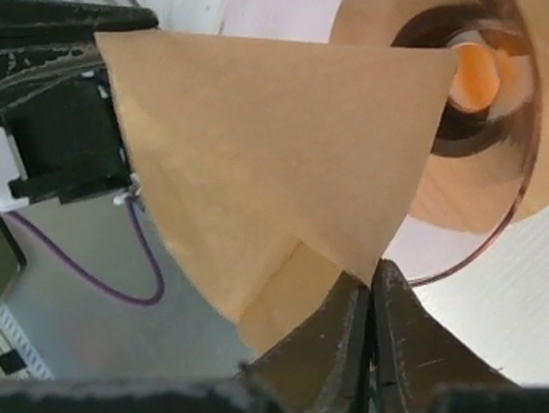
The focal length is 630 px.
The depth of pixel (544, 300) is 38cm.
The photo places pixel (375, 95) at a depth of 17cm.
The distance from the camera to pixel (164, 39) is 17cm.
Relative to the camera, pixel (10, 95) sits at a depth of 19cm.
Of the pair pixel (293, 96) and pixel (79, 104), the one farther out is pixel (79, 104).
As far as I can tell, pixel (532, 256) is 38cm from the camera.
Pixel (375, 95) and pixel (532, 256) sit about 26cm from each other.
